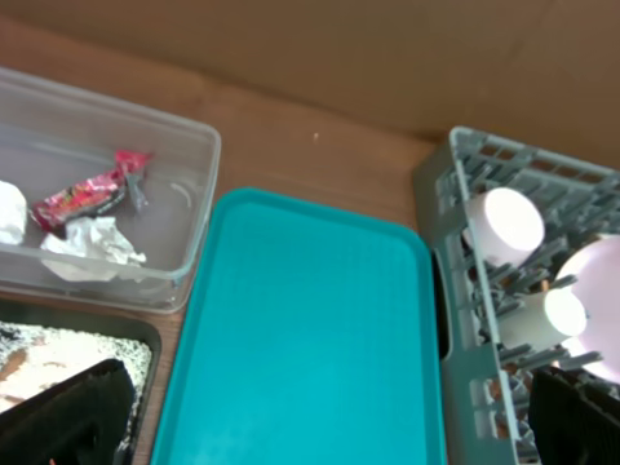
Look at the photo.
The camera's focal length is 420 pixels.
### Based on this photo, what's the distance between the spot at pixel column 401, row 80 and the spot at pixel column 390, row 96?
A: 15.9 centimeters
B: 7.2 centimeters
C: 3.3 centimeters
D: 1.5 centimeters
C

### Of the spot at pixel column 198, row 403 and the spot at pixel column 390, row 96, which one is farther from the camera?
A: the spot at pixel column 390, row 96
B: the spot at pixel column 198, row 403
A

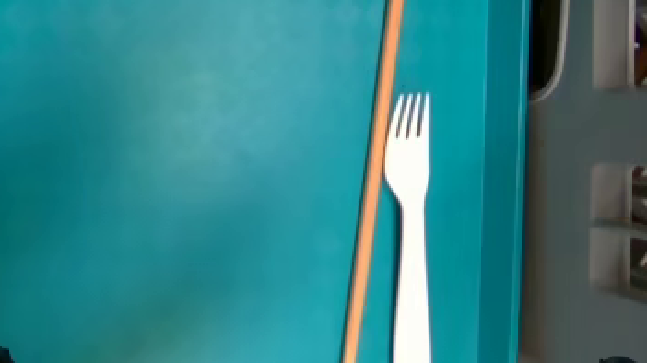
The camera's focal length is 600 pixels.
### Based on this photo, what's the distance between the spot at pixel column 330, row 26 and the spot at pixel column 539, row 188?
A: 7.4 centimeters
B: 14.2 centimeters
B

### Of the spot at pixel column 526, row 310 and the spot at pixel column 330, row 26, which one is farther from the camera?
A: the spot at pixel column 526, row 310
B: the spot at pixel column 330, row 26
A

